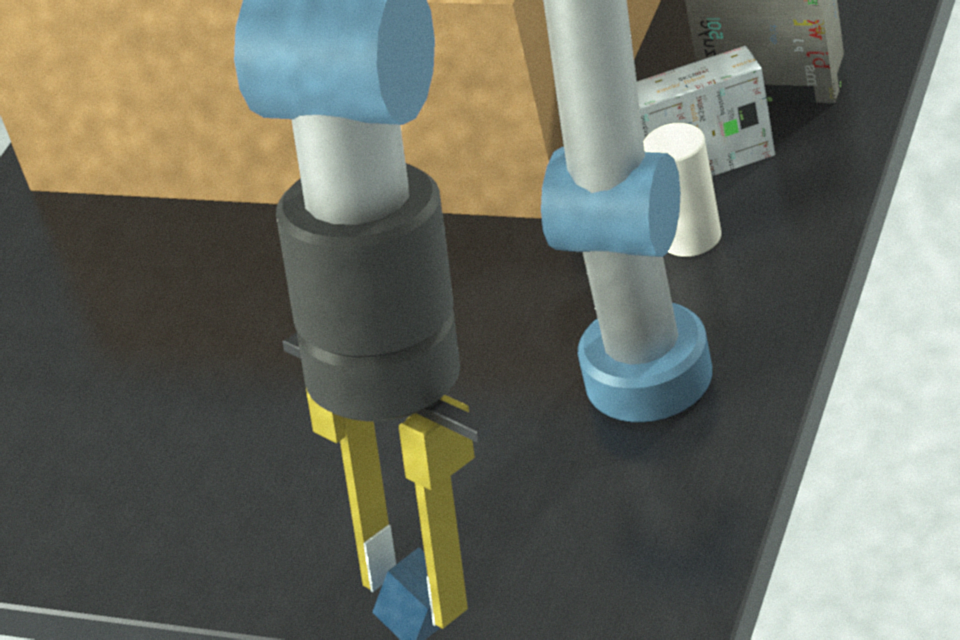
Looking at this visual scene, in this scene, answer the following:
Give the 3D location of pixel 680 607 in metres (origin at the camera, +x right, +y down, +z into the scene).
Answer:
(0.108, 0.155, 1.339)

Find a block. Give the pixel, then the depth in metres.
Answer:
(407, 599), 1.153 metres

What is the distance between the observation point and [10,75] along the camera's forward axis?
5.522 ft

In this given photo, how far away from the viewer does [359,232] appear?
1.02 metres

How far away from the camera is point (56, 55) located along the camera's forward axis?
1.66m

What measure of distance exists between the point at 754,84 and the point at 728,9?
0.225 feet

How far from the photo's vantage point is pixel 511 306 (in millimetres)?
1556

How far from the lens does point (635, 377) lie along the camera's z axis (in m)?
1.43

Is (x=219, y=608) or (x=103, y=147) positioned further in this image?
(x=103, y=147)

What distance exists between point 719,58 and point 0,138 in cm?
191.4

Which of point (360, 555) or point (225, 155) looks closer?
point (360, 555)

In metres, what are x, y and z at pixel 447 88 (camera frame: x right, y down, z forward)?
(-0.021, -0.146, 1.565)

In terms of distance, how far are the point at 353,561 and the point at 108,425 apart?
0.22m

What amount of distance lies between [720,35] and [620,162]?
1.022 feet

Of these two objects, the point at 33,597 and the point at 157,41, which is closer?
the point at 33,597

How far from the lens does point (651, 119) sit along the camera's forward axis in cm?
157.2

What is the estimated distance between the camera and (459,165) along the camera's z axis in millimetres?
1607

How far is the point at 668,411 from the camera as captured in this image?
1.44 metres
